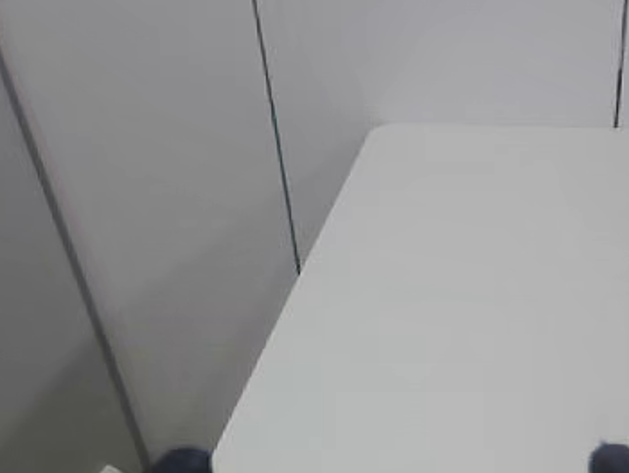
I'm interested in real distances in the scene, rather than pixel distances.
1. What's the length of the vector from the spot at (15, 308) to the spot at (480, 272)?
70.0 cm
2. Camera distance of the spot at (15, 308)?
121.3 cm
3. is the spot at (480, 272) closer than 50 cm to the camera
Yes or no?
no
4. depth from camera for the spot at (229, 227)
121.1 cm
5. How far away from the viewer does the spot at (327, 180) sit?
113.1 cm
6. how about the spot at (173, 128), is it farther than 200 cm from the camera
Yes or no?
no
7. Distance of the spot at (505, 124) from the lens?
102.8 cm
